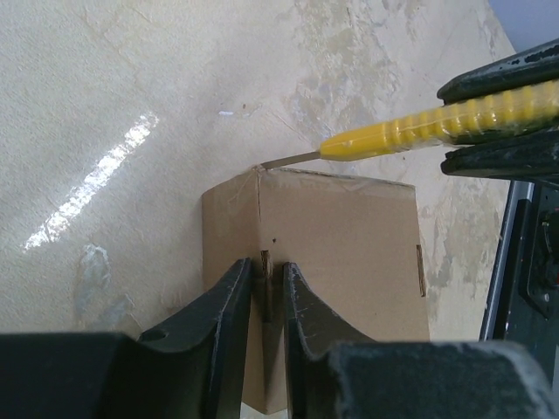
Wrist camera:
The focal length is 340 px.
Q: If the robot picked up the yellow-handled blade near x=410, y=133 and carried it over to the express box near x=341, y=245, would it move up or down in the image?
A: down
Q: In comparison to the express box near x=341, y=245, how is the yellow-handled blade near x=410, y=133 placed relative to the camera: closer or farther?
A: closer
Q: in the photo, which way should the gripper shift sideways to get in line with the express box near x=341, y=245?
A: right
